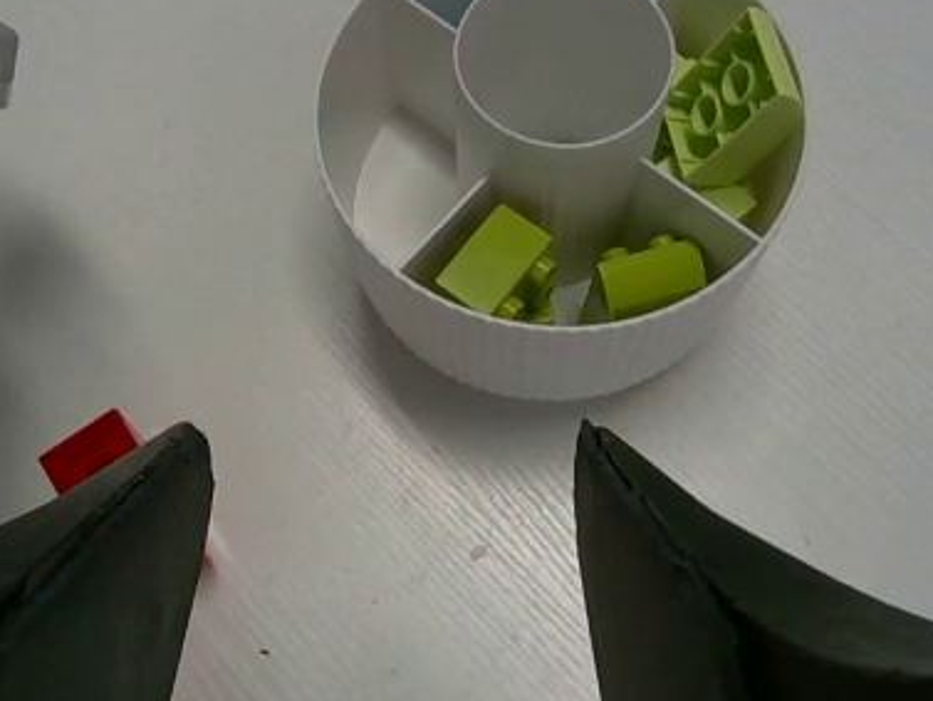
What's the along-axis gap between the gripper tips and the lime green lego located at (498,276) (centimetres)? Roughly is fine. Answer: around 11 centimetres
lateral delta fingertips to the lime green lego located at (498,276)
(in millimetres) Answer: right by 25 millimetres
